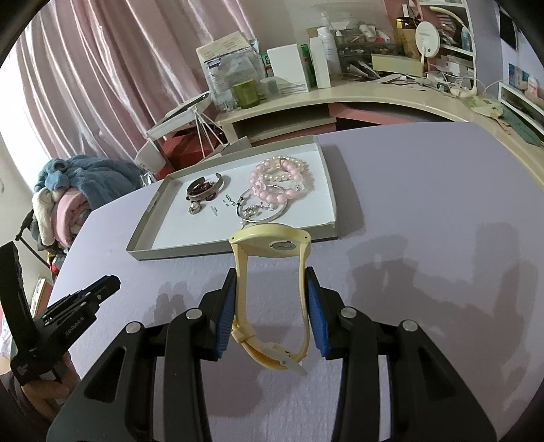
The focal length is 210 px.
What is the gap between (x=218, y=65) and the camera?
61.2 centimetres

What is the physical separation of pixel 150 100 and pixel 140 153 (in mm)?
467

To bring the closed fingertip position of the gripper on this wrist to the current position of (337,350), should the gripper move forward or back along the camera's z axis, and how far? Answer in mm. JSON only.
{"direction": "back", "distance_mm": 68}

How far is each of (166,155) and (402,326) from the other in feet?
2.718

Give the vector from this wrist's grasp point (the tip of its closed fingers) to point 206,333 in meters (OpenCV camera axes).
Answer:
(-0.026, 0.006, -0.061)

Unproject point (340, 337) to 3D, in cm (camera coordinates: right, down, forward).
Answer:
(2.5, 4.3, 6.6)

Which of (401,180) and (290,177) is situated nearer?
(401,180)

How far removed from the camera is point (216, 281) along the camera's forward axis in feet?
0.714

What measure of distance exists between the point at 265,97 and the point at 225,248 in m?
0.635

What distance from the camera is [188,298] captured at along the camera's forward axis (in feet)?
0.695

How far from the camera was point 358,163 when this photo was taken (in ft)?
0.913

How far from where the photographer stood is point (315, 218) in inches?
9.20

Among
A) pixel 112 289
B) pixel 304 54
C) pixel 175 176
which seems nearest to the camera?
pixel 112 289

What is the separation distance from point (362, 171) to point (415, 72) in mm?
730

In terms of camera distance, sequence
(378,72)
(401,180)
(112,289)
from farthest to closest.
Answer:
1. (378,72)
2. (401,180)
3. (112,289)

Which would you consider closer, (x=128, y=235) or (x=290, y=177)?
(x=290, y=177)

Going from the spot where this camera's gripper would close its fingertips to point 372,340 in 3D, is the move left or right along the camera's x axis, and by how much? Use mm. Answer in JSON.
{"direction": "right", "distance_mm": 34}

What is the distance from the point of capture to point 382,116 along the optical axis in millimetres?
512

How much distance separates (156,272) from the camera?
251 mm

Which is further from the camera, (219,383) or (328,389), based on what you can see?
(219,383)

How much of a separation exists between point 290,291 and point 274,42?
104.0 centimetres

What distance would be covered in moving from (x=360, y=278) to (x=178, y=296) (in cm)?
19.7

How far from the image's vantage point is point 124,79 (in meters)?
0.646

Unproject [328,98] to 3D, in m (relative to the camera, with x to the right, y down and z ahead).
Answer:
(0.173, -0.379, 0.550)

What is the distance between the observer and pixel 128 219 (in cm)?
38.0

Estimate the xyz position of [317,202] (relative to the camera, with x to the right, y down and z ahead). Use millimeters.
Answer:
(55, -23, 250)

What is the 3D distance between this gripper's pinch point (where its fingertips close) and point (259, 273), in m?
0.083
